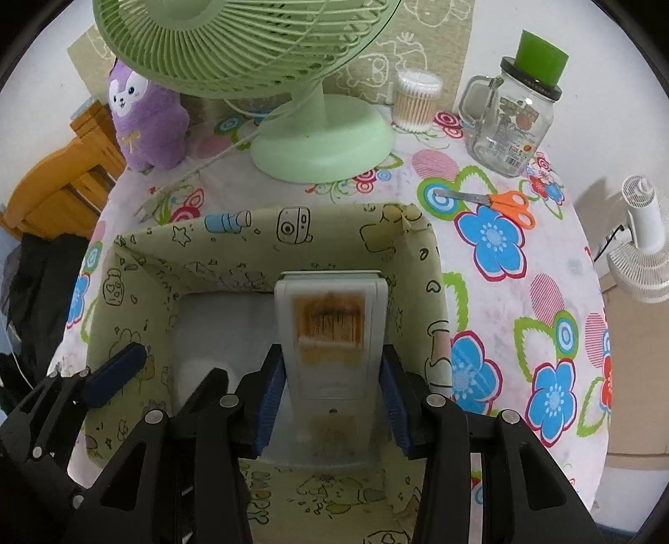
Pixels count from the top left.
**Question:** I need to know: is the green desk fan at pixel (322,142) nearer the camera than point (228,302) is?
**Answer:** Nope

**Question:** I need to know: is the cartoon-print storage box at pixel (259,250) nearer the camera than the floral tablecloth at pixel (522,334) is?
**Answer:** Yep

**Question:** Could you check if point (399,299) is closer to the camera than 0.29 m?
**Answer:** Yep

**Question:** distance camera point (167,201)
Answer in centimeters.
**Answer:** About 26.3 cm

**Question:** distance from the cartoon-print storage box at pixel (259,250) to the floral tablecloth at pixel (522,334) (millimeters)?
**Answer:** About 223 mm

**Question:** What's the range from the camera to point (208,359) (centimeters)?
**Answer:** About 18.4 cm

